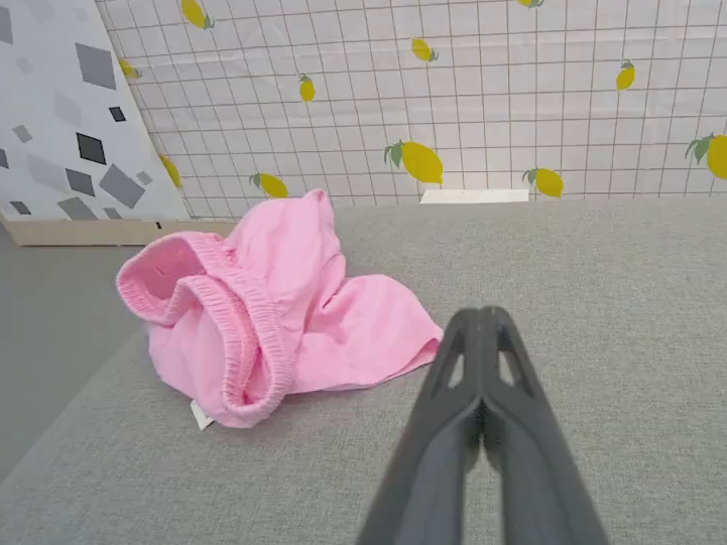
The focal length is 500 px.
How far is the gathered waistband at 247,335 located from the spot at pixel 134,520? Roughly 0.112 metres.
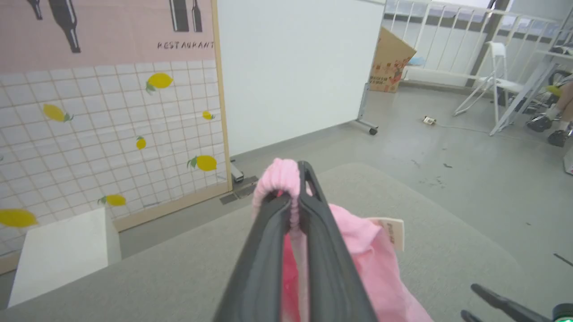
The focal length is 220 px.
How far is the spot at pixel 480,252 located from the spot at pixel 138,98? Roughly 0.984 metres.
